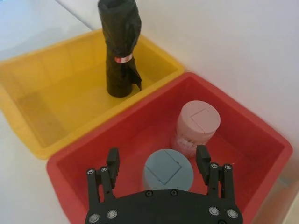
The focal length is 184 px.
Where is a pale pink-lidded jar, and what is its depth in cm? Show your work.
Location: (197, 121)
Edge pixels: (177, 118), (211, 138)
Size in the image = sqrt((211 - 177)^2 + (138 - 118)^2) = 39 px
Real size ≈ 4.8 cm
Distance = focal length * real size / size in the image = 184 * 4.8 / 39 = 22.6 cm
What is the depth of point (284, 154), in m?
0.222
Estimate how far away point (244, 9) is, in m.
0.203
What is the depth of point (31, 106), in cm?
30.0
